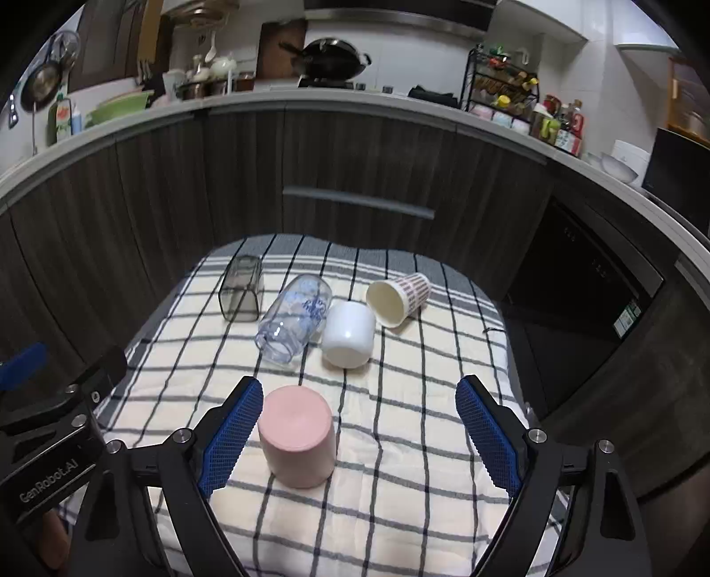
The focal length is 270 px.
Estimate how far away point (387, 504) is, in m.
0.23
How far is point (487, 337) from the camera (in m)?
0.42
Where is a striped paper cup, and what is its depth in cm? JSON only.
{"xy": [397, 295], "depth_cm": 37.6}
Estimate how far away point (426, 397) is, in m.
0.33
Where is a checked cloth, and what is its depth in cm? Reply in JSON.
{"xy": [400, 426], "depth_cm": 29.8}
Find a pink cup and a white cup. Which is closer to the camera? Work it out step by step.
Pink cup: pixel (296, 437), depth ≈ 17.6 cm
White cup: pixel (349, 334), depth ≈ 32.1 cm
Depths: 17.6 < 32.1
Closer to the camera: pink cup
